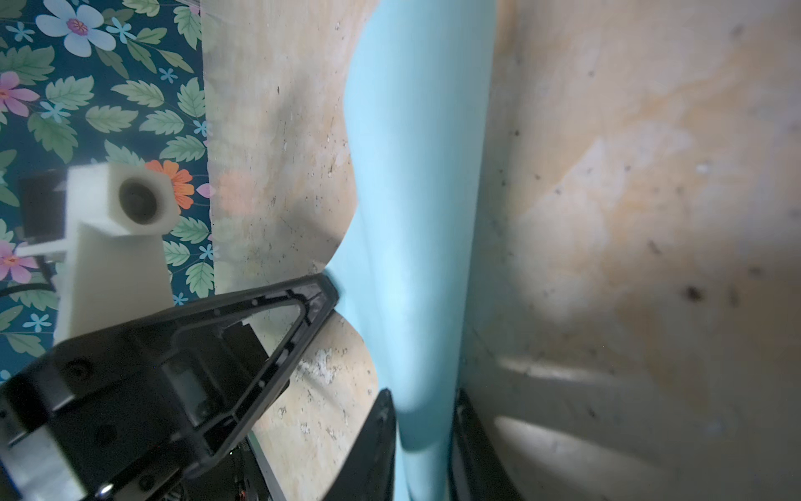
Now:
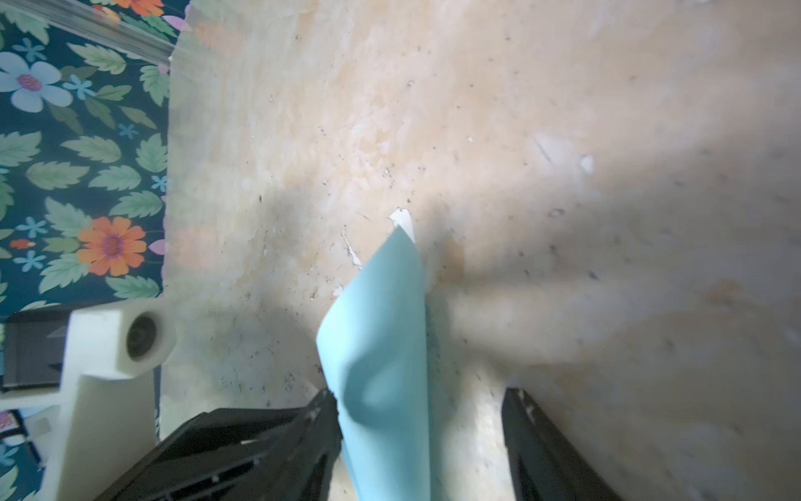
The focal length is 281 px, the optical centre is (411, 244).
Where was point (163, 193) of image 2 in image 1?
[204, 138]
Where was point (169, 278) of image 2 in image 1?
[216, 221]
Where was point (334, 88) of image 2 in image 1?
out of view
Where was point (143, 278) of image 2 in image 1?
[194, 220]
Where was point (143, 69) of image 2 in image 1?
[176, 10]
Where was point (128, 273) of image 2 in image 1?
[180, 214]
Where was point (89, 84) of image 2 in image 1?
[129, 27]
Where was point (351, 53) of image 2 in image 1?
out of view
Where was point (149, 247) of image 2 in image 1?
[196, 190]
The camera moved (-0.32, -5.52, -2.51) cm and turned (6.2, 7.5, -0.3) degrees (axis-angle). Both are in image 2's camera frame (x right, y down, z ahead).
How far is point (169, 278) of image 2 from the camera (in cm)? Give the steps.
Same point in image 1: (216, 221)
Lens distortion: small
With the camera's turn undone = (216, 221) rotated by (-6.2, -7.5, 0.3) degrees = (157, 249)
Parallax in y = 249 - 278 = -29 px
Pixels from centre = 249 - 244 = 5 px
Depth = (focal length · move down - pixels from centre · move ahead) / parallax = (281 · (-5.52) - 5 · (-2.51)) / (-29) = (-1551.12 - (-12.55)) / (-29) = -1538.57 / (-29) = 53.1 cm
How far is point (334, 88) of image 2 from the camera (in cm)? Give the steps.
Same point in image 1: out of view, so can't triangulate
Depth by eye ≈ 17.4 cm
